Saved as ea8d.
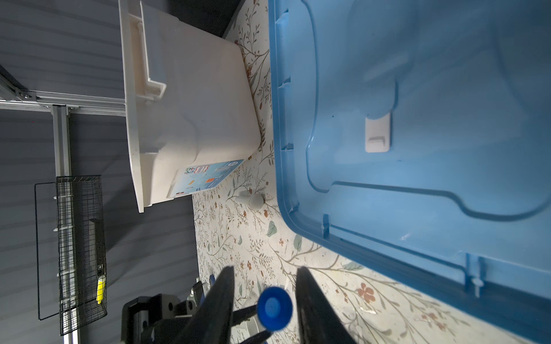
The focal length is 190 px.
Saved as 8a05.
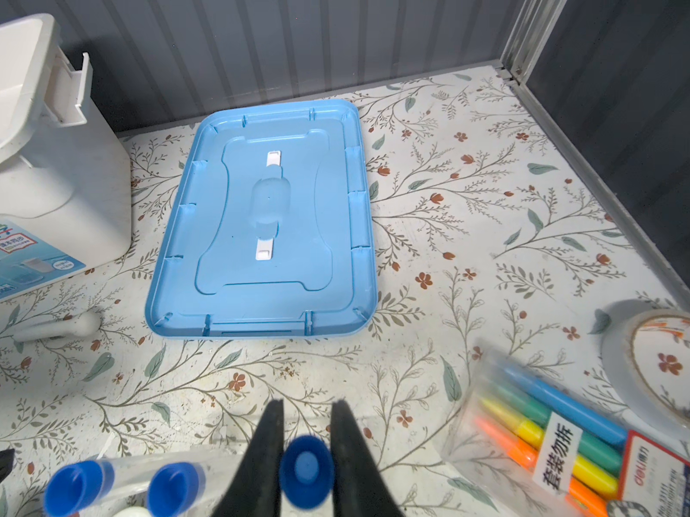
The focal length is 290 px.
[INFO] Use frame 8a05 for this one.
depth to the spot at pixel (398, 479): 0.237 m
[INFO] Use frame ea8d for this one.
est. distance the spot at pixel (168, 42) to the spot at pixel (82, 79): 0.500 m
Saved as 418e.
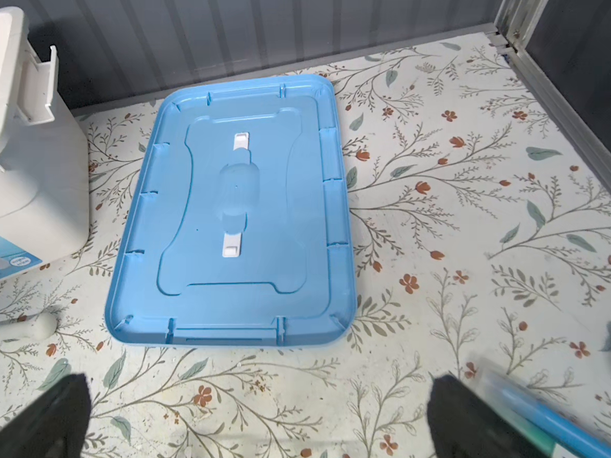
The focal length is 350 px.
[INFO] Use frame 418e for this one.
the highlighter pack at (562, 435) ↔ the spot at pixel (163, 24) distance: 0.573 m
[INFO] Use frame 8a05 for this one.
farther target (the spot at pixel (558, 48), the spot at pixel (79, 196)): the spot at pixel (558, 48)
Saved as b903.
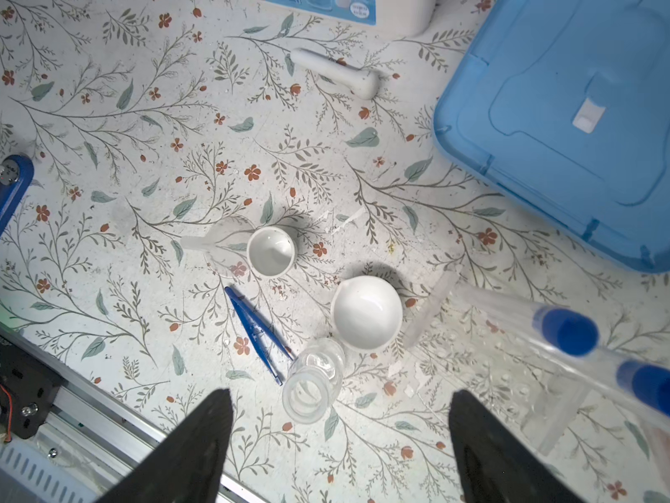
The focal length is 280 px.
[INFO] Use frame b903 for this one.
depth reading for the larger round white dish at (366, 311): 0.266 m
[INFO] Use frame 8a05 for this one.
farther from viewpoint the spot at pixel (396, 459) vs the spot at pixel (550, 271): the spot at pixel (550, 271)
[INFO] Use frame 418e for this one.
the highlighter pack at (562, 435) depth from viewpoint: 0.278 m
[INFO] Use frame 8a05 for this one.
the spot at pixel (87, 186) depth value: 0.266 m
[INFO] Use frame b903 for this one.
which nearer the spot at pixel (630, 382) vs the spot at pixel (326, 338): the spot at pixel (630, 382)
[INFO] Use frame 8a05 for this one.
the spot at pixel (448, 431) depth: 0.253 m
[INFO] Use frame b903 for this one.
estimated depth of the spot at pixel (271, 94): 0.298 m
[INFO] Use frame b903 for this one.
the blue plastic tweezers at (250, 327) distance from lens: 0.291 m
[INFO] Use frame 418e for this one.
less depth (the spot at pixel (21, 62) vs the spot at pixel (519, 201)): the spot at pixel (21, 62)
